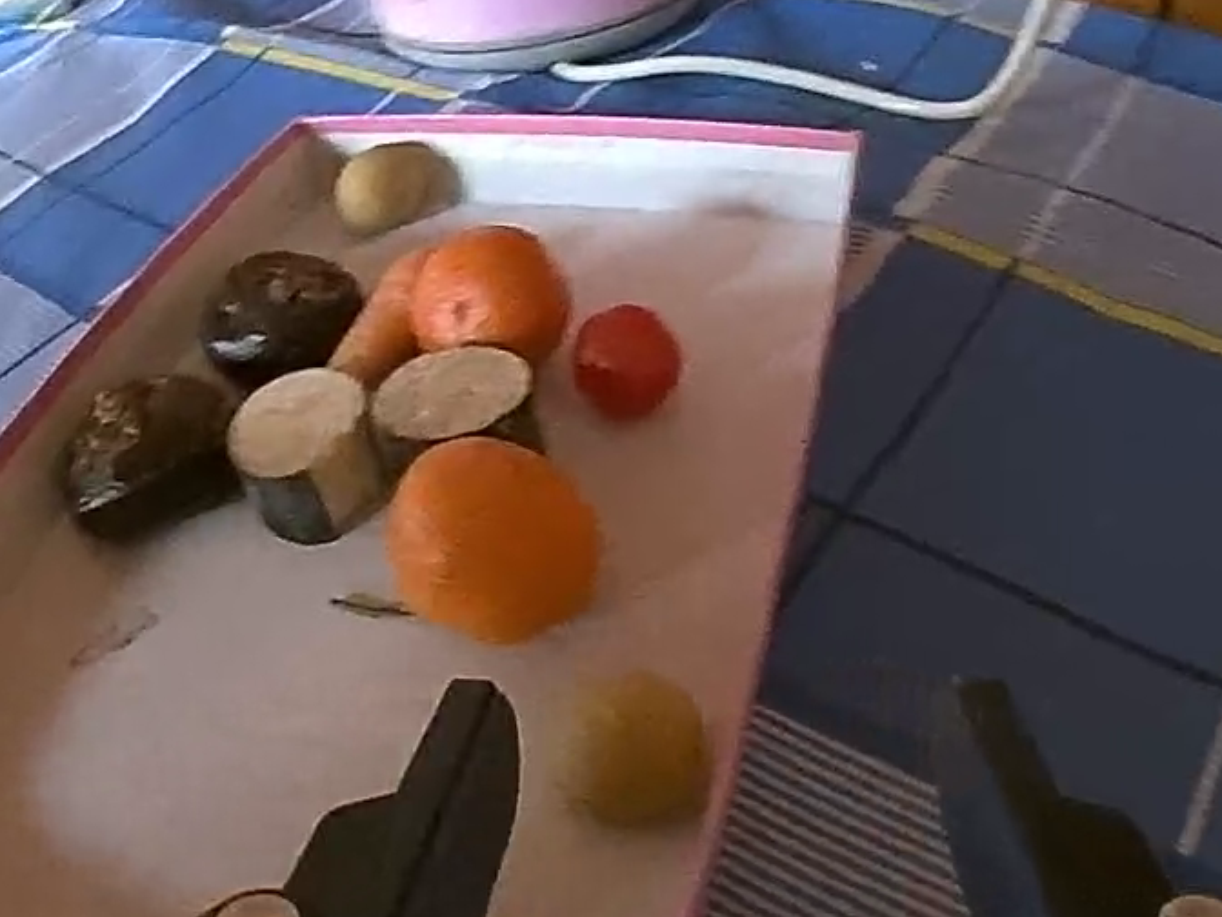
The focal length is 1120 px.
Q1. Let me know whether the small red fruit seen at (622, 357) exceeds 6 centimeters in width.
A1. nope

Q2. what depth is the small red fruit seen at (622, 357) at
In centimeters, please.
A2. 25.2 centimeters.

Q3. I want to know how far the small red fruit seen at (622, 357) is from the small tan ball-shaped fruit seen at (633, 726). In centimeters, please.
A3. Roughly 10.0 centimeters in a straight line.

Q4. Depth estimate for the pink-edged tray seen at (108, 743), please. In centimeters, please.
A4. 19.7 centimeters from the camera.

